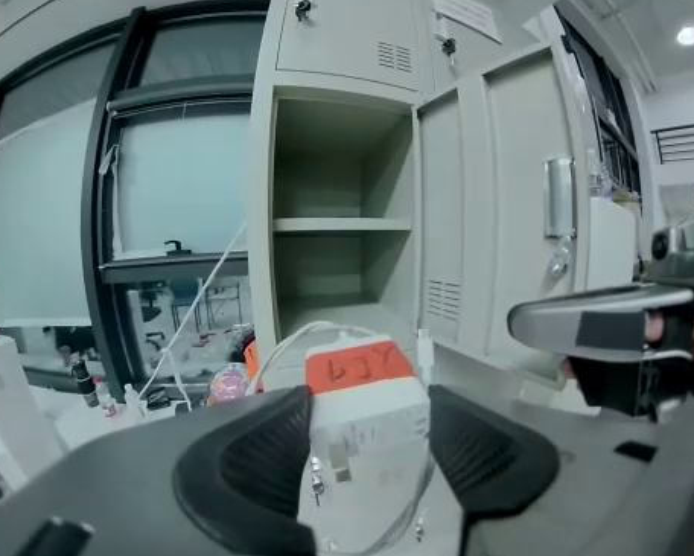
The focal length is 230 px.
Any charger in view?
yep
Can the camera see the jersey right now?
nope
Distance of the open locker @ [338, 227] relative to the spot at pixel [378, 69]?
0.299 m
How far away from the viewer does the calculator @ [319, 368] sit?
This image doesn't seem to have a calculator in it.
